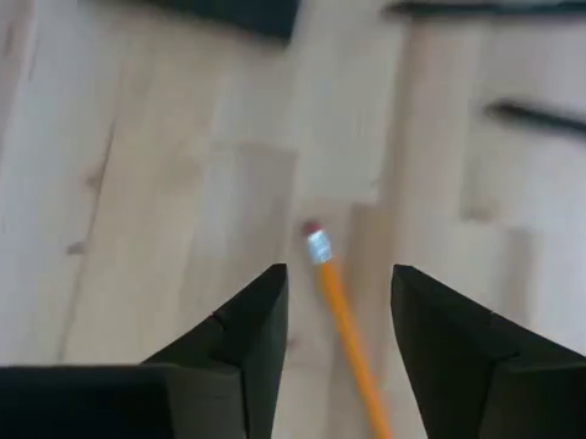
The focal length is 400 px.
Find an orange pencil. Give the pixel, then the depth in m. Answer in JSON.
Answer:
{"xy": [341, 318], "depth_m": 0.193}

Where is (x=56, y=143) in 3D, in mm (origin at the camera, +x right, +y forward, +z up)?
(-111, 189, 36)

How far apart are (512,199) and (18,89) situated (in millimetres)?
248

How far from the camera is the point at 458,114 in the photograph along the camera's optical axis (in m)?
0.20

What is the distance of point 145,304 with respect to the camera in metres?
0.19

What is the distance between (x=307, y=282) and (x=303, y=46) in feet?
0.38

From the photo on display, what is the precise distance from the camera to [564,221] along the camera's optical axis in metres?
0.20

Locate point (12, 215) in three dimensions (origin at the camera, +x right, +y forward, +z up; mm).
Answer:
(-129, 187, 2)

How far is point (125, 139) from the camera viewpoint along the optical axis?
7.53 inches

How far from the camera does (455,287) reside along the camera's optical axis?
19.8cm

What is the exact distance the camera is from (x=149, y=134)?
192 mm

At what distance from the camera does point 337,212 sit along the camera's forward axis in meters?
0.20

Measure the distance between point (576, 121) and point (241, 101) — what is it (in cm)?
17.8

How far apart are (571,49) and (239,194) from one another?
195 mm

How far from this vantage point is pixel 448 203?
199 mm
